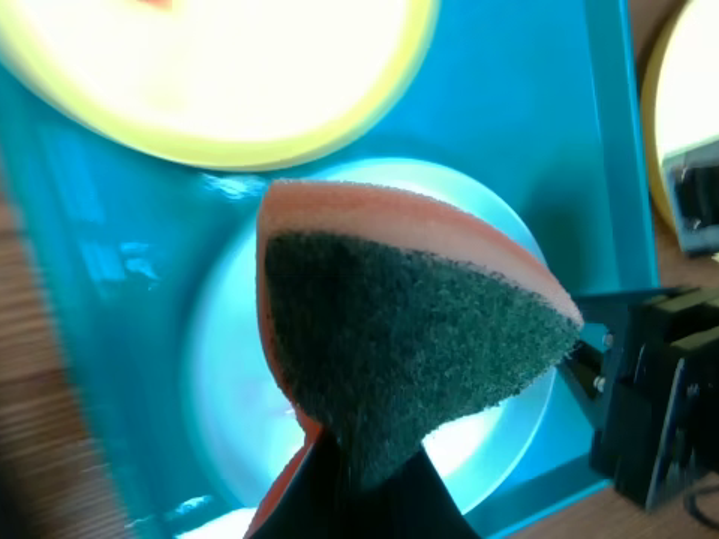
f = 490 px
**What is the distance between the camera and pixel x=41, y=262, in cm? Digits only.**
19.9

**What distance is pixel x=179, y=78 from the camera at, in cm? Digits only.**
20.6

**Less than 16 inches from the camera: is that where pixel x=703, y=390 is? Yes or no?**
Yes

